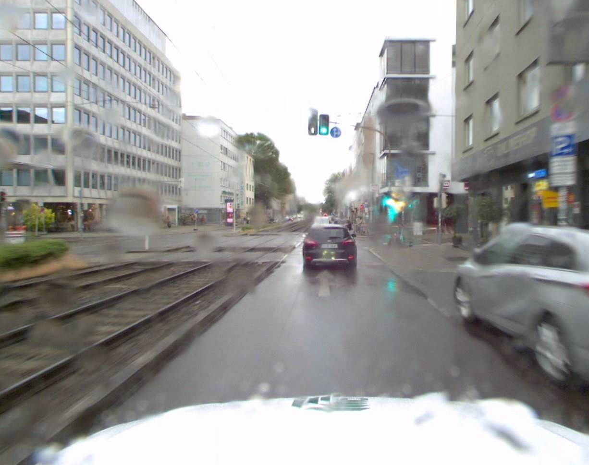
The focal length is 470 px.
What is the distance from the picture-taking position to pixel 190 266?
1801cm

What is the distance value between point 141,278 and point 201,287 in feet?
8.71

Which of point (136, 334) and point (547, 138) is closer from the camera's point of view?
point (136, 334)

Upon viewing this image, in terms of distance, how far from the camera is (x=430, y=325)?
684 centimetres

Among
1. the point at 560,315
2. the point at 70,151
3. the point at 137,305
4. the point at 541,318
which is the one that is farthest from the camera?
the point at 70,151

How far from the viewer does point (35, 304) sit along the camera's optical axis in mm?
9650

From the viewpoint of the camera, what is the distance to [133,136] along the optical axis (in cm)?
6788

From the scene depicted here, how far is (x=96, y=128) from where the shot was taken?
5640cm

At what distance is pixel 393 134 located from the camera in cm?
4511

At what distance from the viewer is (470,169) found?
2086 centimetres

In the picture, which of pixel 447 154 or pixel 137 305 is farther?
pixel 447 154

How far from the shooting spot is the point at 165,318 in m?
8.11

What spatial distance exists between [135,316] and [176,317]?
3.09 ft

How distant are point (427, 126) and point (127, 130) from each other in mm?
42318

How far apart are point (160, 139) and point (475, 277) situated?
251 feet

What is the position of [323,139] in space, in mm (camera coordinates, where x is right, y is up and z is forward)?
(1564, 4703, 23680)

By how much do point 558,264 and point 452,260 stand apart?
12604mm

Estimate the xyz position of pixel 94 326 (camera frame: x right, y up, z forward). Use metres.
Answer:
(-3.18, -1.49, 7.79)

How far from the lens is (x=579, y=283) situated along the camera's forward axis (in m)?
3.90

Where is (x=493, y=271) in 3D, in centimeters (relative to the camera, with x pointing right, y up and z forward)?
(249, -48, 564)

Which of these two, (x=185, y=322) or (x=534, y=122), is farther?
(x=534, y=122)

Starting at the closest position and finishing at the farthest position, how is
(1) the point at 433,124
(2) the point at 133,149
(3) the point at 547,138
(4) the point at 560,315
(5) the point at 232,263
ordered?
(4) the point at 560,315, (3) the point at 547,138, (5) the point at 232,263, (1) the point at 433,124, (2) the point at 133,149

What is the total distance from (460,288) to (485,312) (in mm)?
1036
